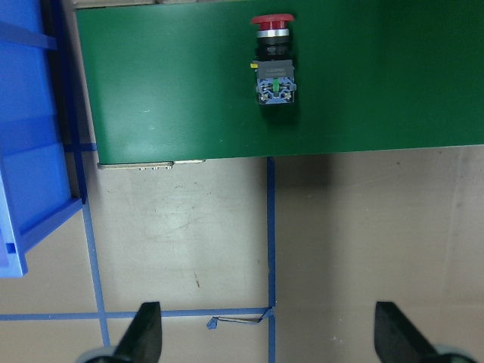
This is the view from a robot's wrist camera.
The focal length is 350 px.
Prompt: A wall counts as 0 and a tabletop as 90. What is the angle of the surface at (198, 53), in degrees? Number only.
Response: 87

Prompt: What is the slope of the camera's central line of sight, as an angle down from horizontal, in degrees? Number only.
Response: 75

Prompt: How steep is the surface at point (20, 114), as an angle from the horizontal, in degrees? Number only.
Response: 88

